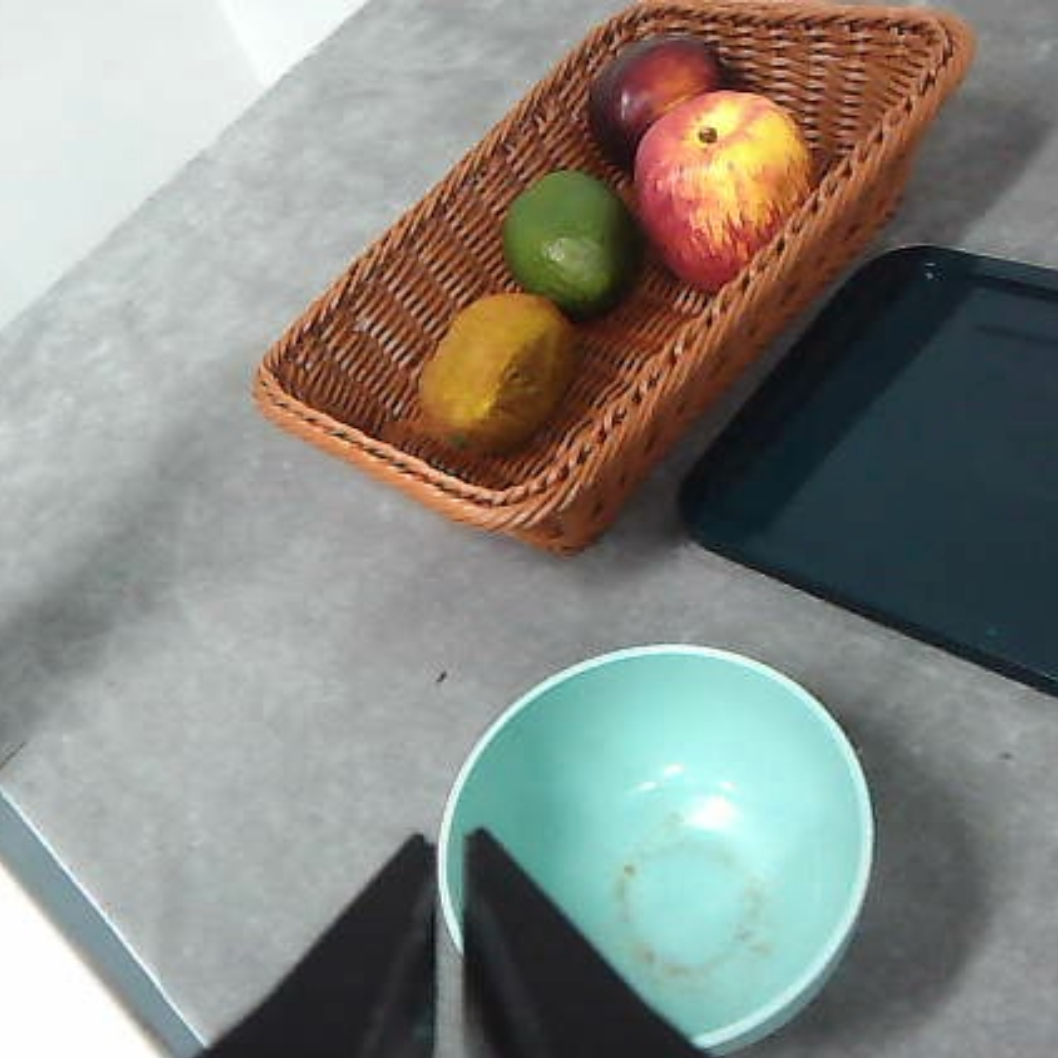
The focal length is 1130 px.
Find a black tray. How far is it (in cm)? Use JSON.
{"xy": [989, 462], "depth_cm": 39.6}
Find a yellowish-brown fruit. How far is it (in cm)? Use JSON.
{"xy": [497, 369], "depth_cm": 45.3}
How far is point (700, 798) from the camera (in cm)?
36.1
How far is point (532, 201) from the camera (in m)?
0.493
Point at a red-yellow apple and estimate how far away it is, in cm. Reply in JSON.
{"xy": [723, 184], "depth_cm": 43.7}
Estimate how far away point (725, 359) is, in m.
0.438
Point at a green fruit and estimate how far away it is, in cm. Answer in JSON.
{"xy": [572, 244], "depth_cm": 47.7}
